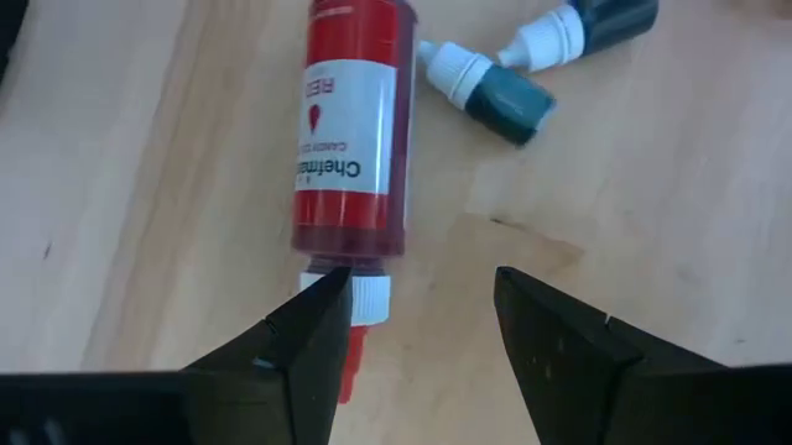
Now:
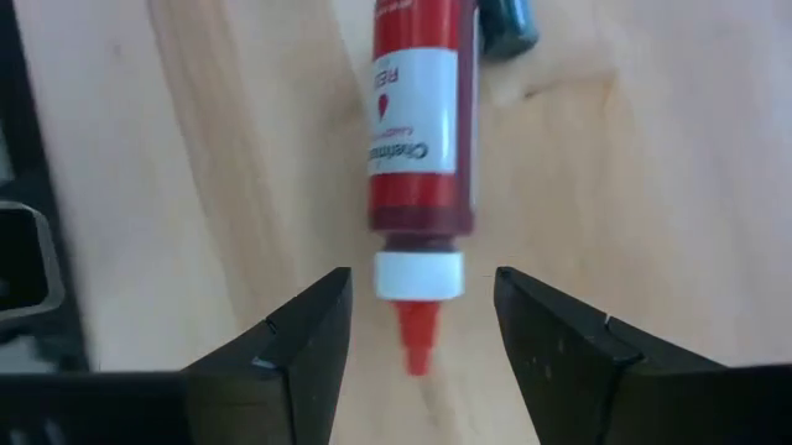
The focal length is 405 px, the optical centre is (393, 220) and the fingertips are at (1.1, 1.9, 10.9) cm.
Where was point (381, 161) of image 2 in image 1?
[311, 176]
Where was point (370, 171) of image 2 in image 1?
[298, 186]
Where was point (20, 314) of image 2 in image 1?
out of view
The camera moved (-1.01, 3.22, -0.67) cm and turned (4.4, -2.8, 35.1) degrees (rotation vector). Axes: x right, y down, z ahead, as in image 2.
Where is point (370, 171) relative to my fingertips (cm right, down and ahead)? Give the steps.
In image 1: (298, 186)
Lens distortion: small
Corrected for the turn = (298, 186) rotated by (-4.4, 2.8, -35.1) degrees = (324, 270)
Shift in y = 270 − 171 = 99 px
Pixels from centre = 270 − 220 = 50 px
Depth = (focal length × move down − pixels from centre × move ahead) / shift = (405 × 3.22 − 50 × (-0.67)) / 99 = (1304.1 − (-33.5)) / 99 = 1337.6 / 99 = 13.5 cm
Right of the camera = (x − centre x) × depth / focal length = (370 − 393) × 13.5 / 405 = -0.8 cm
Down from the camera = (y − centre y) × depth / focal length = (171 − 220) × 13.5 / 405 = -1.6 cm
From the fingertips = (right, down, depth) − fingertips = (-0.8, -1.6, 13.5) − (1.1, 1.9, 10.9) = (-1.9, -3.5, 2.6) cm
Would closing now pinch that exact spot? no
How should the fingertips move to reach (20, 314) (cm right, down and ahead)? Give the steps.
In image 1: out of view, so can't triangulate
Depth ≈ 14.7 cm
Right of the camera ≈ -13.7 cm
Down from the camera ≈ 3.5 cm
From the fingertips = (right, down, depth) − fingertips = (-13.7, 3.5, 14.7) − (1.1, 1.9, 10.9) = (-14.8, 1.6, 3.8) cm
Would closing now pinch that exact spot? no
